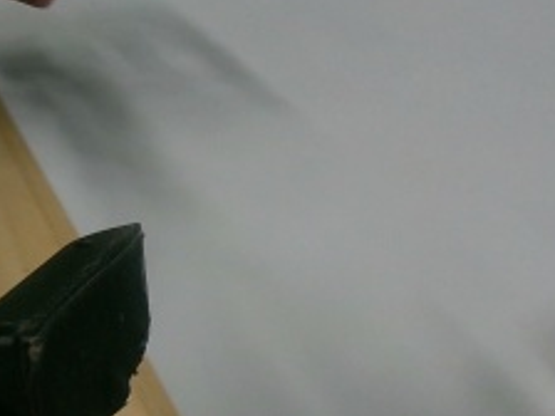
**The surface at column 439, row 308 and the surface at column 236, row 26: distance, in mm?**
It's about 292 mm.

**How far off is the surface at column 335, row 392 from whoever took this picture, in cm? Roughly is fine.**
About 20 cm from the camera.

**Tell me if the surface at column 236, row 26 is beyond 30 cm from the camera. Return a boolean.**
true

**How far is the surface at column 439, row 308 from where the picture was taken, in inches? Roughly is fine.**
I'd estimate 9 in.

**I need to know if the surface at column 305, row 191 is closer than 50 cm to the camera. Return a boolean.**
true

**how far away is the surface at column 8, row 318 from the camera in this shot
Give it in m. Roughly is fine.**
0.07 m from the camera.

